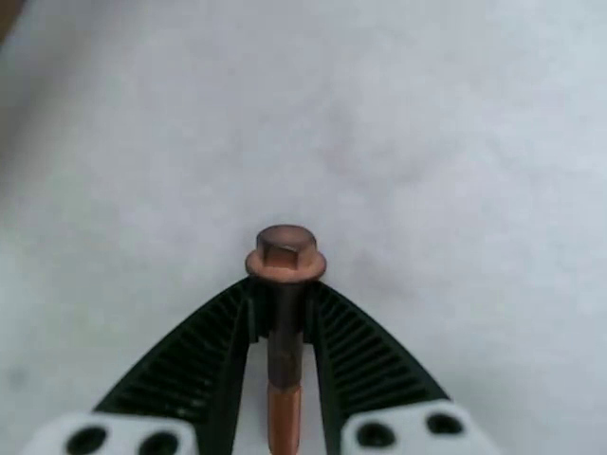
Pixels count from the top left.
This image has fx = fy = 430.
Depth of the point at (495, 398) from the viewer? Answer: 5.3 inches.
Give me the range from the camera to the point at (542, 194). Answer: 4.6 inches.
From this vantage point, how far off is the copper bolt seen at (285, 313)? Answer: 4.7 inches.
How much distance separates the camera from the point at (178, 59)? Answer: 4.5 inches.
If I drew a straight line from the copper bolt seen at (285, 313) to the point at (178, 59), how long would it be? Answer: 2.9 inches.
What distance is the point at (332, 318) from the camera at? Answer: 4.3 inches.
What's the 3D distance the point at (332, 318) to the point at (414, 130)? Answer: 2.1 inches.
